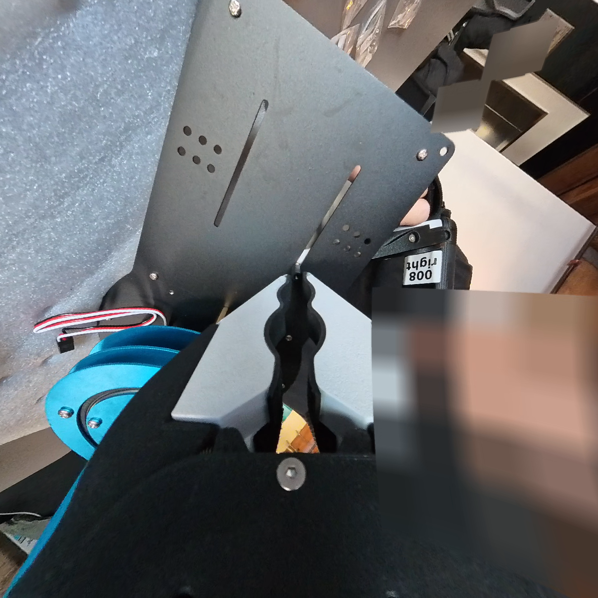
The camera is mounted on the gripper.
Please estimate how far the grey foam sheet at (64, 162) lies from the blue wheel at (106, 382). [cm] Just about 9.7 cm.
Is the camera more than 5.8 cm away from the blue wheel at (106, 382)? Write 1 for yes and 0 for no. 1
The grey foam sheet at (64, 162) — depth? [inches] I'd estimate 4.0 in.
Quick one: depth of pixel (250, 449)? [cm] Maybe 7.7 cm.
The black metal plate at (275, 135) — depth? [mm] About 125 mm.
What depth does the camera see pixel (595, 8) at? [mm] Estimated at 2949 mm.
